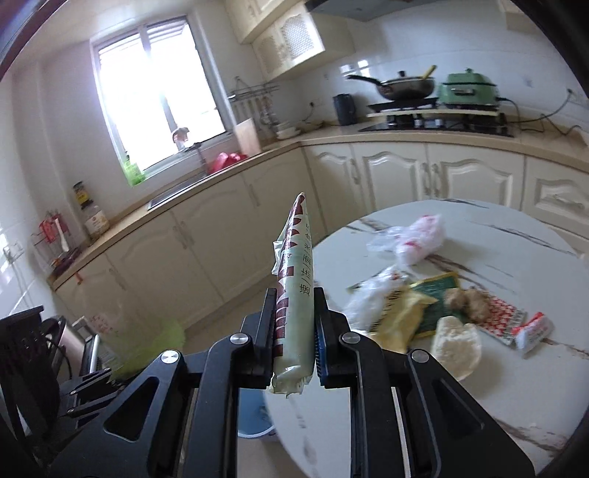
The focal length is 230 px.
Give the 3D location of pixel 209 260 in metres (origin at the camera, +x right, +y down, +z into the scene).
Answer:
(-0.487, 0.132, 1.275)

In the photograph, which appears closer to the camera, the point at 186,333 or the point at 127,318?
the point at 127,318

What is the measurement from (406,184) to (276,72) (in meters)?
1.440

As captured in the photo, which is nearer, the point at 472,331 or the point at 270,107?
the point at 472,331

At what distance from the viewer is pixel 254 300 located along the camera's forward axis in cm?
150.1

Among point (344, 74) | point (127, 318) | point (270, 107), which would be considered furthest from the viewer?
point (270, 107)

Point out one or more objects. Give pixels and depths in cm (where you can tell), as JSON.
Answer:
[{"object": "table", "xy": [514, 410]}, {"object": "blue bin", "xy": [254, 414]}, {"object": "small red-white packet", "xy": [533, 331]}, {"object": "red checked wrapper", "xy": [503, 316]}, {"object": "white plastic bag", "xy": [416, 239], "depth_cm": 32.1}, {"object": "yellow packet", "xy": [398, 316], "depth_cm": 22.5}]

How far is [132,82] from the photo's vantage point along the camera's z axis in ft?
3.952

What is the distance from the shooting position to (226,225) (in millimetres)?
1278

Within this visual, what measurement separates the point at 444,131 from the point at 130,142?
80.40 inches

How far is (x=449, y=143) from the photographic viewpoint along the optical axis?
64.7cm

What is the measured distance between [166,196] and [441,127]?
1.516m

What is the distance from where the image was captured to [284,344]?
8.1 centimetres

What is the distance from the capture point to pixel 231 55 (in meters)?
1.465

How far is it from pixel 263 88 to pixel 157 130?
988mm

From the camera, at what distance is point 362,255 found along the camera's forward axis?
0.388m

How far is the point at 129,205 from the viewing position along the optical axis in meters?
1.397

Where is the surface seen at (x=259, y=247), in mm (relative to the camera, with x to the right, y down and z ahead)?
(-209, 64, 1456)
